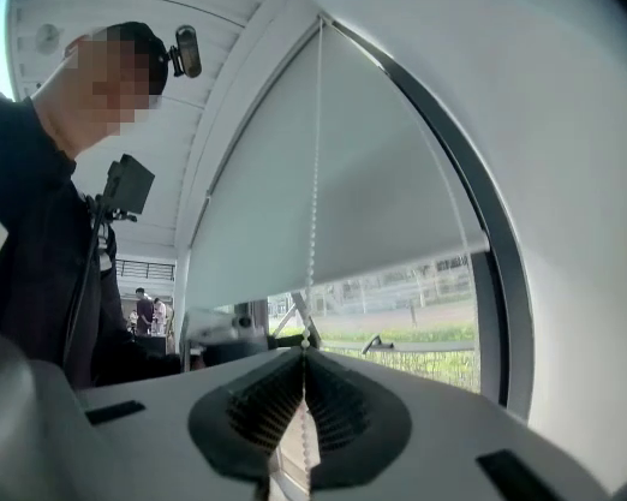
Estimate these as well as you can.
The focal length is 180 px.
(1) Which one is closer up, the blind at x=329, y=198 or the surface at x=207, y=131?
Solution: The closer one is the blind at x=329, y=198.
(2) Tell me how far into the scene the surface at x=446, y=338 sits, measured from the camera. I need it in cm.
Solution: The depth is 47.6 cm.
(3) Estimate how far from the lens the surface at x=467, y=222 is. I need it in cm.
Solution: I'd estimate 22.7 cm.
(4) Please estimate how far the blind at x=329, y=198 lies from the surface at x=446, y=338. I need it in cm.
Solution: It comes to 56.3 cm.
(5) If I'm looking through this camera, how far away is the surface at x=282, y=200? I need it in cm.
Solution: Around 61.7 cm.
